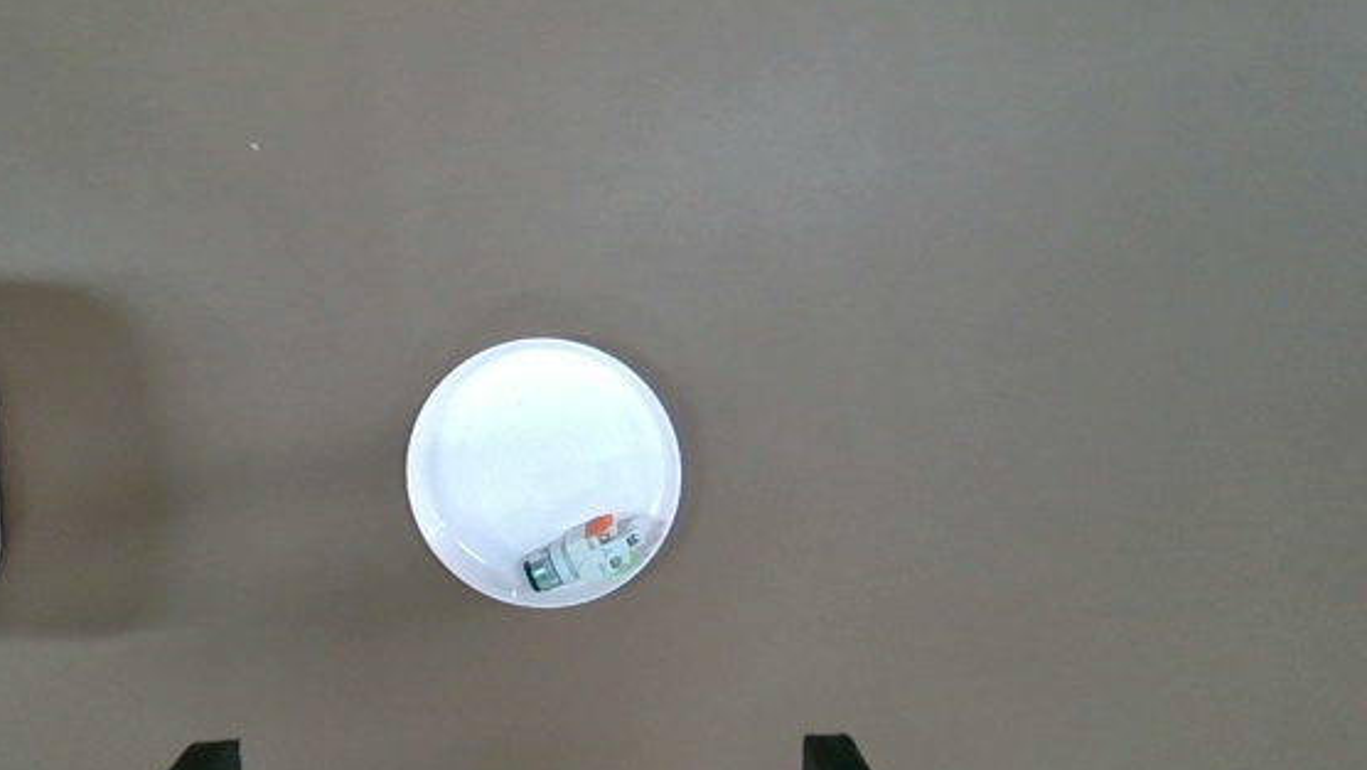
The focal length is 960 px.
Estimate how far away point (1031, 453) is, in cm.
64.5
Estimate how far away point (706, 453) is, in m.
0.652
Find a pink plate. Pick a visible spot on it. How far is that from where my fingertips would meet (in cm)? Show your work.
Where the fingertips would meet: at (523, 756), depth ~ 16.4 cm
Pink plate: at (510, 434), depth ~ 65.1 cm
Forward = object depth - fingertip depth = 65.1 - 16.4 = 48.7 cm
Right of the fingertips ~ -4.1 cm
Down from the fingertips ~ -4.3 cm
Distance = sqrt(forward**2 + right**2 + down**2) = sqrt(48.7**2 + (-4.1)**2 + (-4.3)**2) = 49.1 cm
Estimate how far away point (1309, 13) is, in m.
0.600
